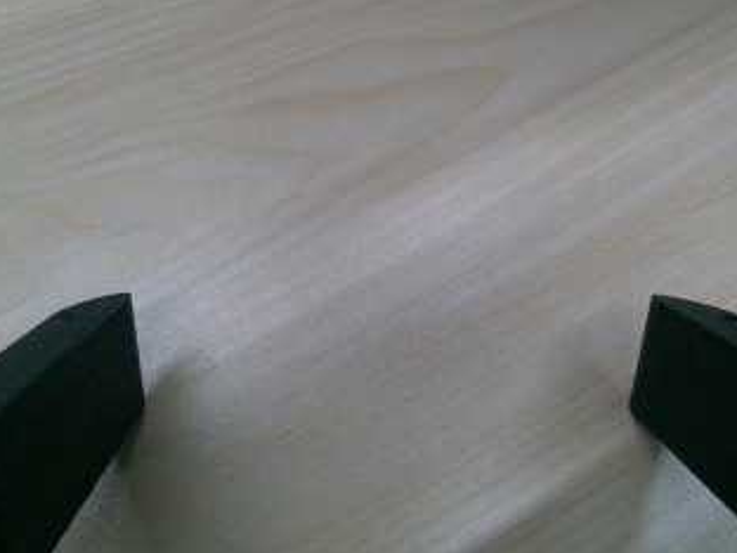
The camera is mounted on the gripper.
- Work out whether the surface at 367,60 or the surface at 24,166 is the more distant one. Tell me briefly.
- The surface at 367,60 lies farther out.
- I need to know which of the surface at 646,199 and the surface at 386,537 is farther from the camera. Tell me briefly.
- Farther: the surface at 646,199
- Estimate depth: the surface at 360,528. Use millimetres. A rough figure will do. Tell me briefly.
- Close to 117 mm.
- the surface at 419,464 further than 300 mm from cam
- No.
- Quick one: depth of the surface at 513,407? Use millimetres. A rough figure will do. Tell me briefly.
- Roughly 130 mm from the viewpoint.
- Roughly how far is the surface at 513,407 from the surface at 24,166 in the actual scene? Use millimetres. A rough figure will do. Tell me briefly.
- Just about 161 mm.
